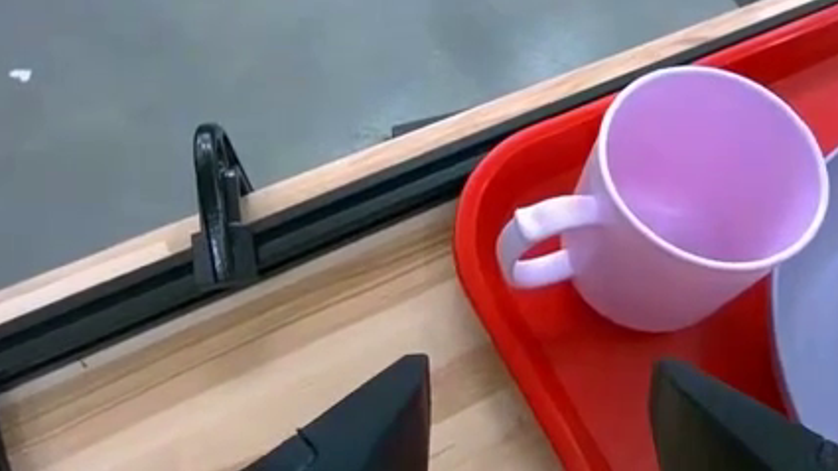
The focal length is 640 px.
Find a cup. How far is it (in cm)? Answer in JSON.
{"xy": [695, 205], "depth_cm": 30.7}
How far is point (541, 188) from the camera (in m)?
0.33
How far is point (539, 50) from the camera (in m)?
1.45
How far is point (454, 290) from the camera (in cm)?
30.5
